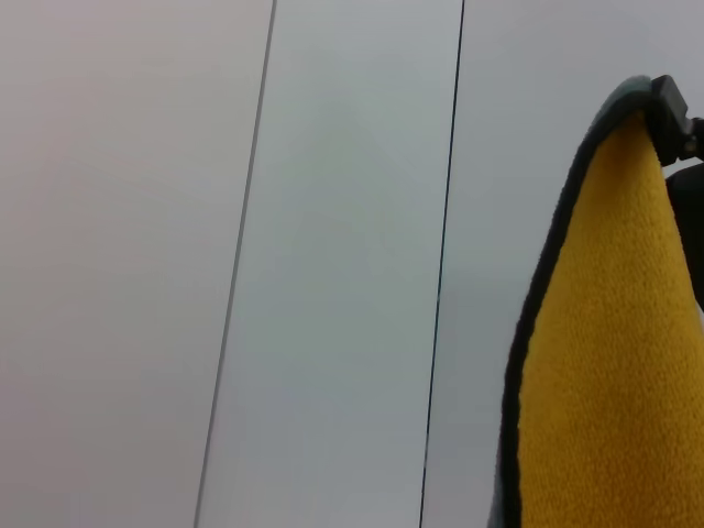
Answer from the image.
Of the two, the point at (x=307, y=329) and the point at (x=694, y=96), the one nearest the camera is the point at (x=307, y=329).
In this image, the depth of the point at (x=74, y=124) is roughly 0.441 m.
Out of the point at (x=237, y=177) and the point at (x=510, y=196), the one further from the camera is the point at (x=510, y=196).
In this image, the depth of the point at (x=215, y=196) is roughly 0.532 m.
